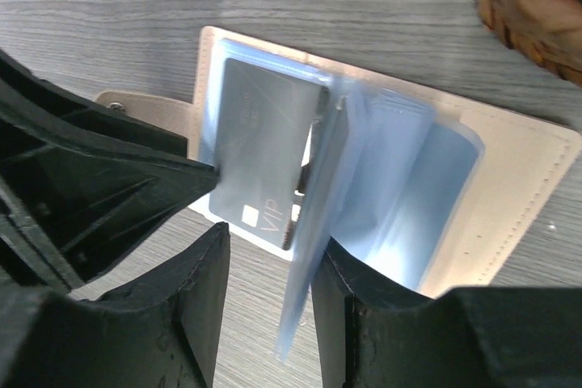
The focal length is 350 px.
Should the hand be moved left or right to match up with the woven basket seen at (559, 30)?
It's right for the woven basket seen at (559, 30).
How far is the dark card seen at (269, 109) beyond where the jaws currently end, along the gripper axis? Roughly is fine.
Estimated 0.04 m.
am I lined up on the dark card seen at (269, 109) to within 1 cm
No
